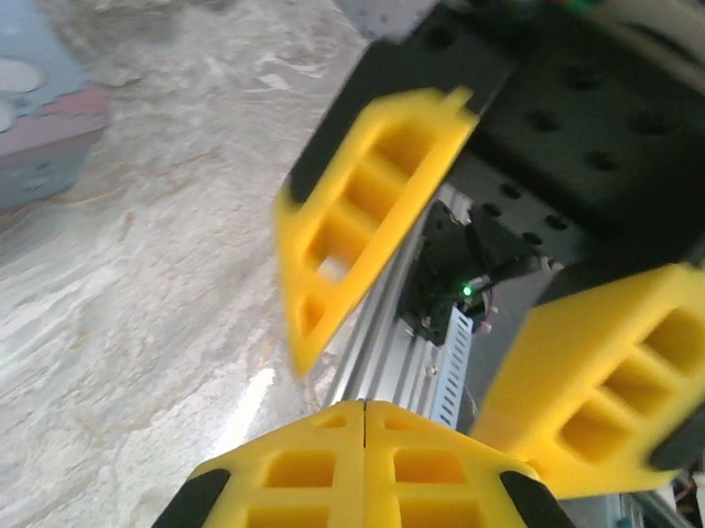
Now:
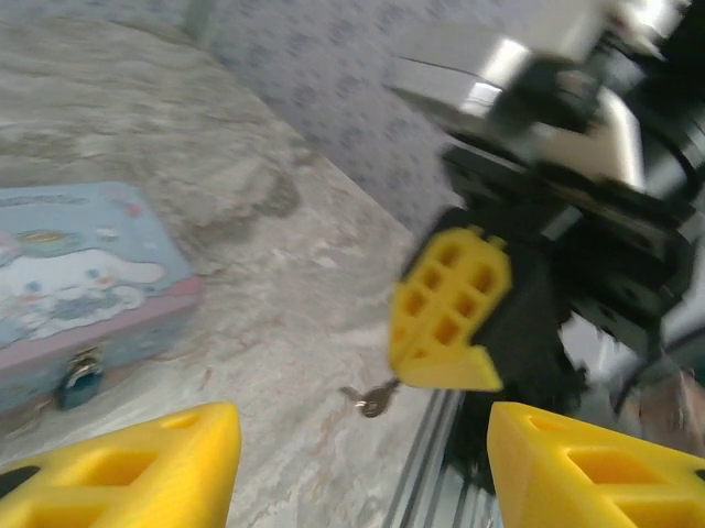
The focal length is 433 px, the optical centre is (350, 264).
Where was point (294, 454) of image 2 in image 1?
[241, 313]
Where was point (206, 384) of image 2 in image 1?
[128, 234]
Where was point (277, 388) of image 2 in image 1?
[218, 239]
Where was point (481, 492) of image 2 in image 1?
[428, 343]
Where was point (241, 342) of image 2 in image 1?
[170, 181]
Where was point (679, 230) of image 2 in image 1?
moved
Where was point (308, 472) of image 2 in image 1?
[258, 331]
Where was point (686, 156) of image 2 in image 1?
moved
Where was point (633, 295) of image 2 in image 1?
moved
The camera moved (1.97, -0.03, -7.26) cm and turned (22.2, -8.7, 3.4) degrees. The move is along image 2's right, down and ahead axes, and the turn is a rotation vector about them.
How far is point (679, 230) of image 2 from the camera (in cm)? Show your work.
Match in image 1: it moved, so can't triangulate
Depth by eye: about 12.8 cm
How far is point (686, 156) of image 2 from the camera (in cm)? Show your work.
Match in image 1: it moved, so can't triangulate
Depth by eye: about 14.4 cm
